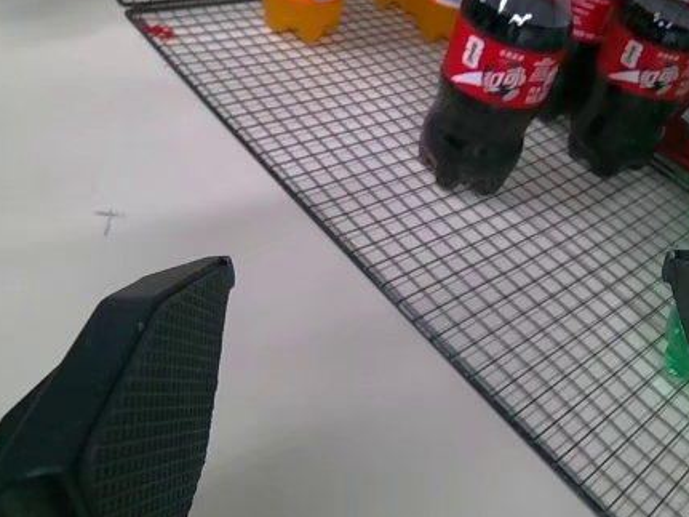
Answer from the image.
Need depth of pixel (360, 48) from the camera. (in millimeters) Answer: Pixel (360, 48) sits about 473 mm away.
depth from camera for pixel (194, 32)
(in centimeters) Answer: The depth is 43.9 cm.
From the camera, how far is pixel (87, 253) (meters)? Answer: It's 0.284 m away.
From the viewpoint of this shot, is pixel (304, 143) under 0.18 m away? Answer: no
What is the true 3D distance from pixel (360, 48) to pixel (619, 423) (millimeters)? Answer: Straight line: 323 mm.
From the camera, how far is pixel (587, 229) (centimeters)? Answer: Its depth is about 37.8 cm.
